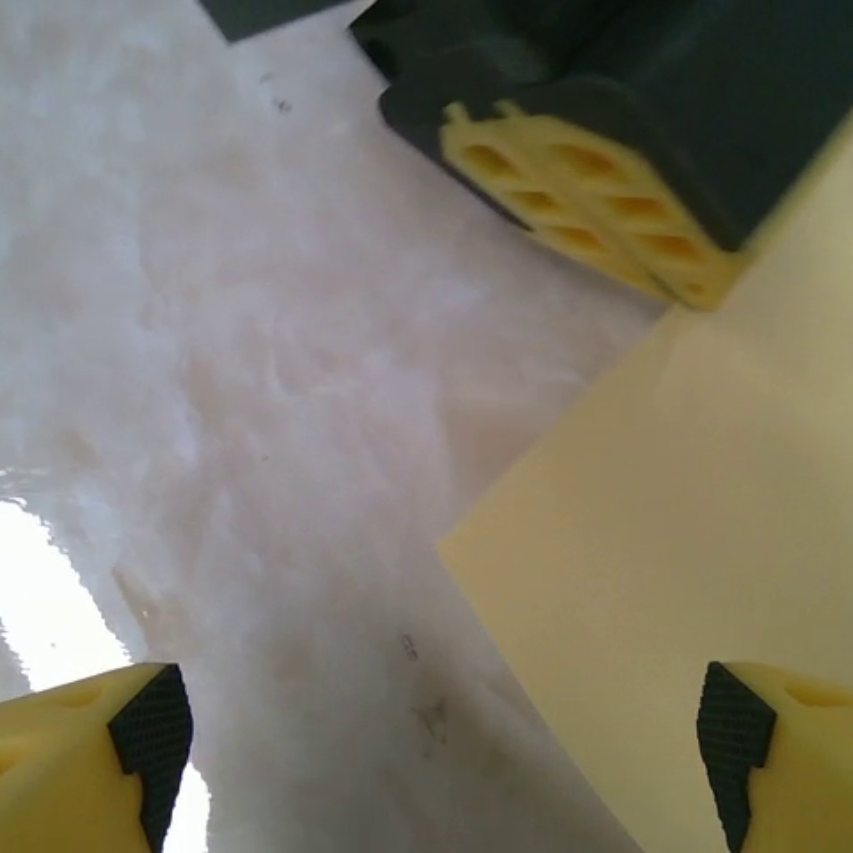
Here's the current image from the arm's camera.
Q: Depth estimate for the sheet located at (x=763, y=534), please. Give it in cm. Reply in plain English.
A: 15 centimetres.
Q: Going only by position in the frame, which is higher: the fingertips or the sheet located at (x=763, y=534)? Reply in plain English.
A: In the frame, the sheet located at (x=763, y=534) appears higher than the fingertips.
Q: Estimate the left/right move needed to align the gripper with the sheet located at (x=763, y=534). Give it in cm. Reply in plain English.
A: Something like 7 centimetres right.
